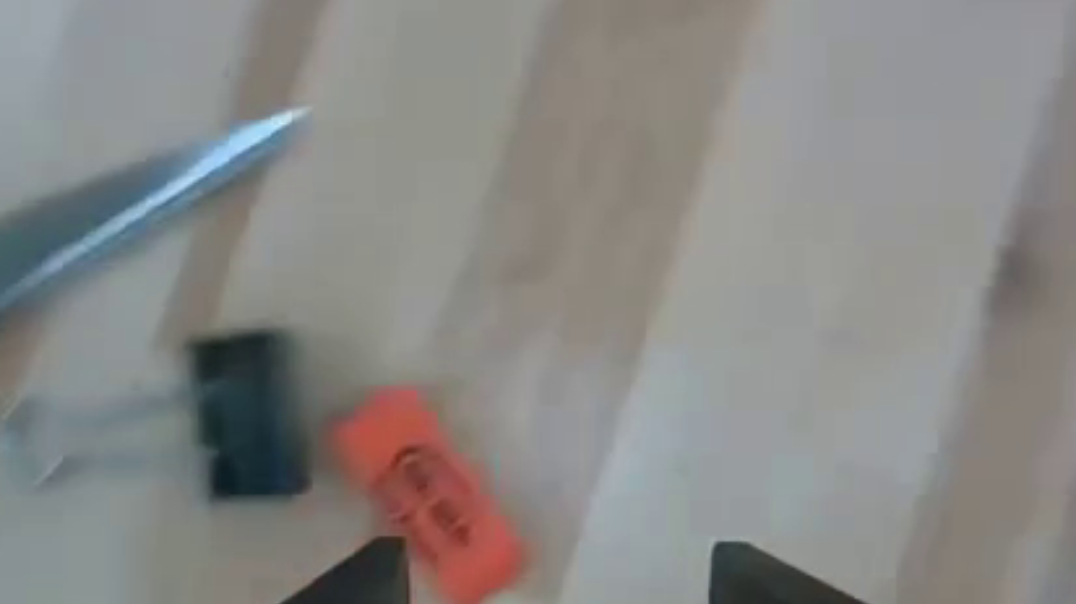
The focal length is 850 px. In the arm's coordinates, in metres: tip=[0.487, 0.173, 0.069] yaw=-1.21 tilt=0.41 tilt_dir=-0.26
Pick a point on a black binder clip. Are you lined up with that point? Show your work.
Black binder clip: at (248, 415)
Going straight down, the gripper lands at: (452, 507)
Error right in the picture ≈ -0.040 m
Error up in the picture ≈ 0.019 m
Picture right, in the arm's axes = (cos(yaw), sin(yaw)) = (cos(-1.21), sin(-1.21)) = (0.353, -0.936)
Picture up, in the arm's axes = (-sin(yaw), cos(yaw)) = (0.936, 0.353)
Move = error right × picture right + error up × picture up = -0.040 × (0.353, -0.936) + 0.019 × (0.936, 0.353) = (0.004, 0.044) m
Goal = tip + move = (0.487, 0.173) + (0.004, 0.044) = (0.491, 0.217) m
Distance to move = √(0.004² + 0.044²) = 0.044 m
Lined up (within 0.02 m)? 0.044 ≥ 0.02, so no
